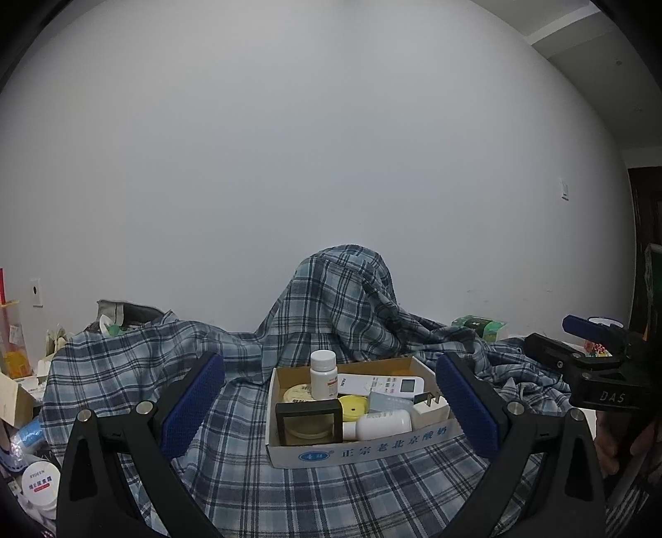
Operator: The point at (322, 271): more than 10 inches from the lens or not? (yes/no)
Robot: yes
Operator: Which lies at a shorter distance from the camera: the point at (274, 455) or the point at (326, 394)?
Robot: the point at (274, 455)
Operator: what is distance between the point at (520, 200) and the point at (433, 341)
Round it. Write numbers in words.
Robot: twenty-six inches
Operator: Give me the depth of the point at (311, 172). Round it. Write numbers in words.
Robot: twenty-one inches
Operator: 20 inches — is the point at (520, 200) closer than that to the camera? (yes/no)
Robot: no
